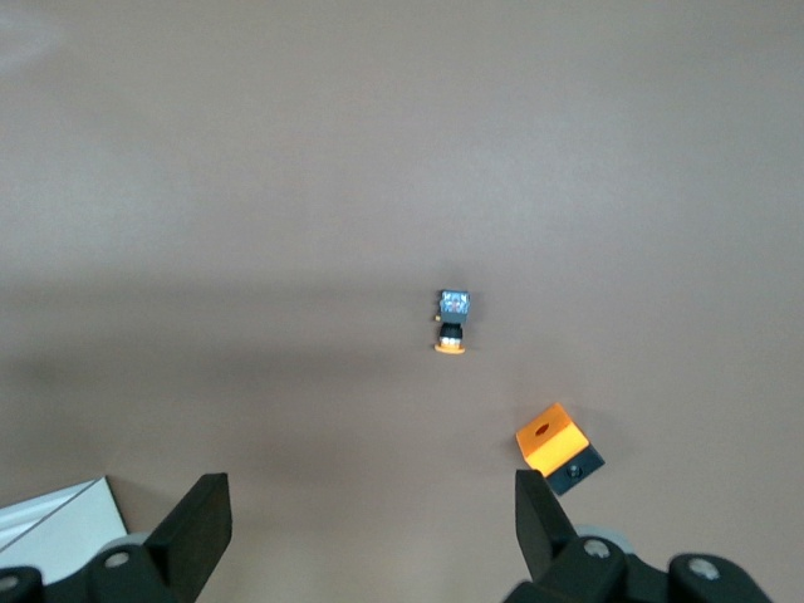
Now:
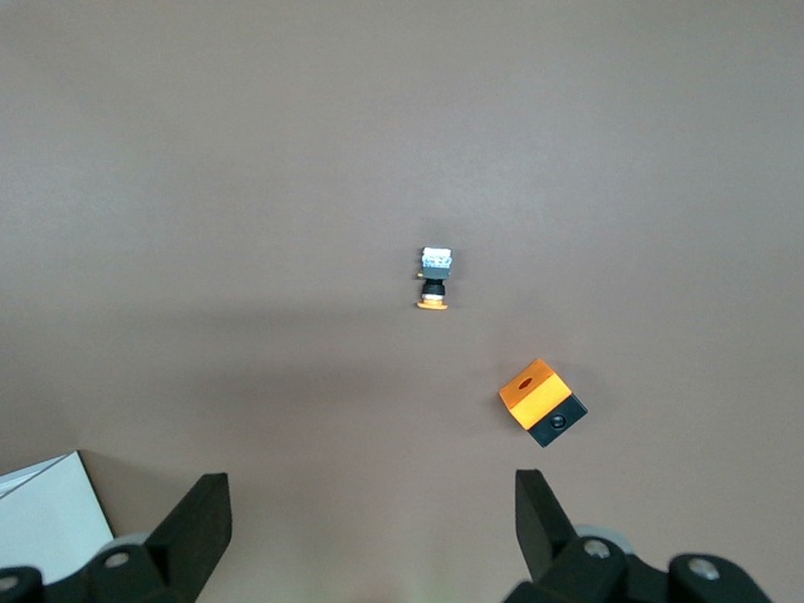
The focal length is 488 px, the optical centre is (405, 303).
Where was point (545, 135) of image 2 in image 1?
[568, 177]
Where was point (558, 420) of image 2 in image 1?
[574, 470]
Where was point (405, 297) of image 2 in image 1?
[423, 339]
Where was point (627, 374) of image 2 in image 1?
[649, 421]
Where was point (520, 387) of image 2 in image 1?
[537, 433]
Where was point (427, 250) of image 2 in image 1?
[445, 294]
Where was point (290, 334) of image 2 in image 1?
[309, 372]
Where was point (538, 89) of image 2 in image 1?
[561, 132]
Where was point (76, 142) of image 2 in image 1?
[106, 183]
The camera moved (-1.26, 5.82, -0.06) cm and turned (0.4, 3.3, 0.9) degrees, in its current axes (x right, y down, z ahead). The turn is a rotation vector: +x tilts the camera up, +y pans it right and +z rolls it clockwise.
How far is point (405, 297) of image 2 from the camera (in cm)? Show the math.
Match in image 1: (423, 339)
Lens distortion: small
Corrected for the turn = (423, 339) rotated by (-0.4, -3.3, -0.9) degrees = (395, 342)
Disparity in y = 342 − 297 = 45 px
Pixels from centre = 342 − 303 = 39 px
Depth = (focal length × move down − pixels from centre × move ahead) / disparity = (488 × 5.82 − 39 × (-0.06)) / 45 = (2840.16 − (-2.34)) / 45 = 2842.5 / 45 = 63.2 cm
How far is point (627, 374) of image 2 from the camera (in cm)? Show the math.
Match in image 1: (649, 421)
Lens distortion: small
Corrected for the turn = (649, 421) rotated by (-0.4, -3.3, -0.9) degrees = (617, 418)
Disparity in y = 418 − 374 = 44 px
Pixels from centre = 418 − 303 = 115 px
Depth = (focal length × move down − pixels from centre × move ahead) / disparity = (488 × 5.82 − 115 × (-0.06)) / 44 = (2840.16 − (-6.9)) / 44 = 2847.06 / 44 = 64.7 cm
